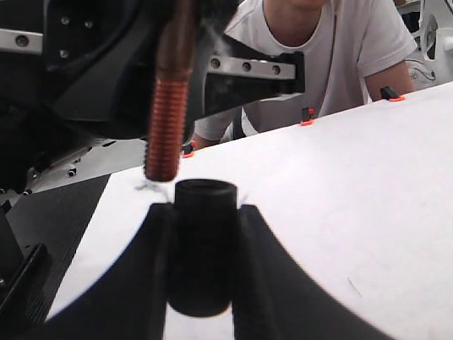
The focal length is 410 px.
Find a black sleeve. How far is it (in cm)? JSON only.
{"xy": [200, 249], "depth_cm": 10.3}
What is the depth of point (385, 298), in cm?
27.8
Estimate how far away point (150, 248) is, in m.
0.089
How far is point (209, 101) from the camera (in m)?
0.187
